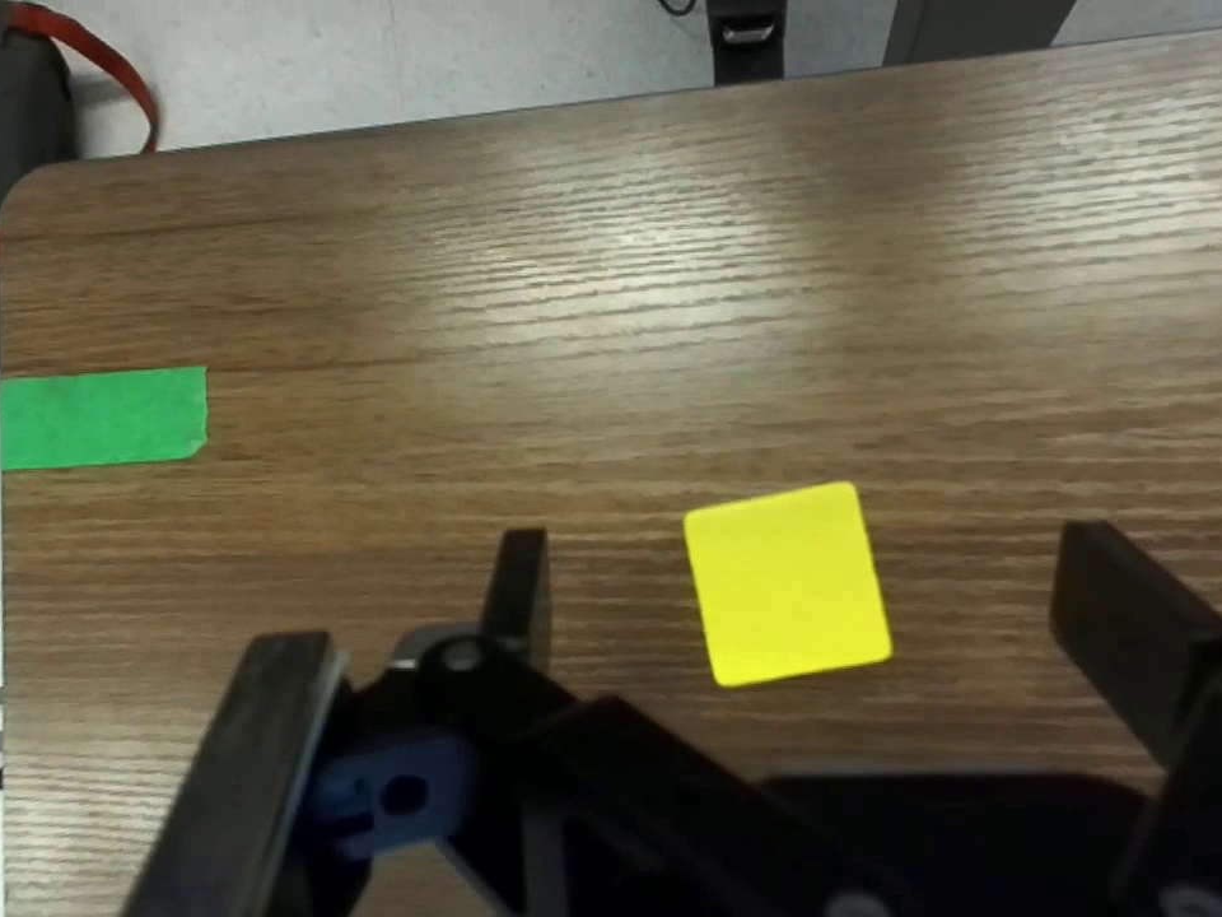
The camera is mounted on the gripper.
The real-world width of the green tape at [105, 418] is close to 2.4 centimeters.
